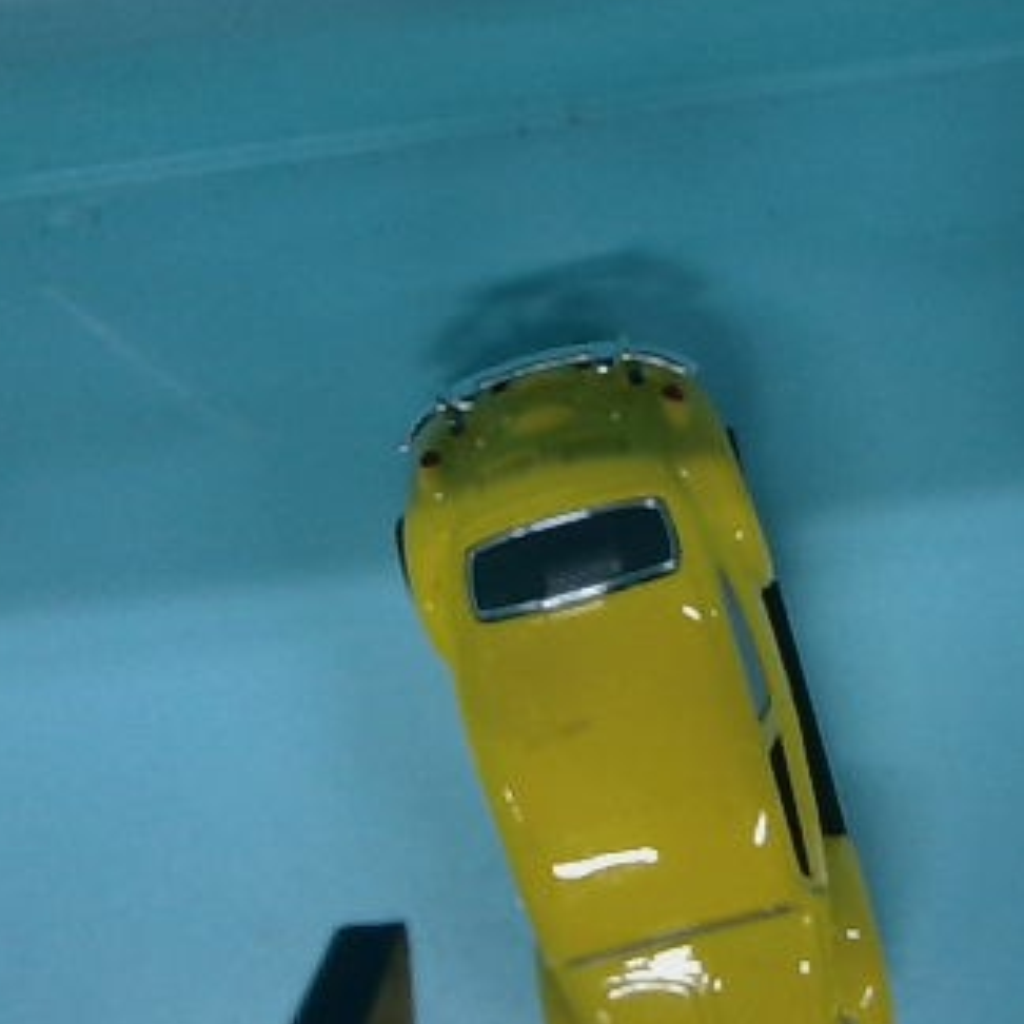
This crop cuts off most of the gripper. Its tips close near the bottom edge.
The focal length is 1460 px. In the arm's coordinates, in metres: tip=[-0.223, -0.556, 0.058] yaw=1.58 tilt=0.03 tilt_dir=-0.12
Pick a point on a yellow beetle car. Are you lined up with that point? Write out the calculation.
Yellow beetle car: pixel (630, 772)
Spot straight below the gripper: (762, 887)
Error right in the picture ≈ -0.016 m
Error up in the picture ≈ 0.016 m
Picture right, in the arm's axes = (cos(yaw), sin(yaw)) = (cos(1.58), sin(1.58)) = (-0.009, 1.000)
Picture up, in the arm's axes = (-sin(yaw), cos(yaw)) = (-1.000, -0.009)
Move = error right * picture right + error up * picture up = -0.016 * (-0.009, 1.000) + 0.016 * (-1.000, -0.009) = (-0.016, -0.016) m
Goal = tip + move = (-0.223, -0.556) + (-0.016, -0.016) = (-0.239, -0.572) m
Distance to move = sqrt((-0.016)^2 + (-0.016)^2) = 0.023 m
Lined up (within 0.02 m)? 0.023 >= 0.02, so no
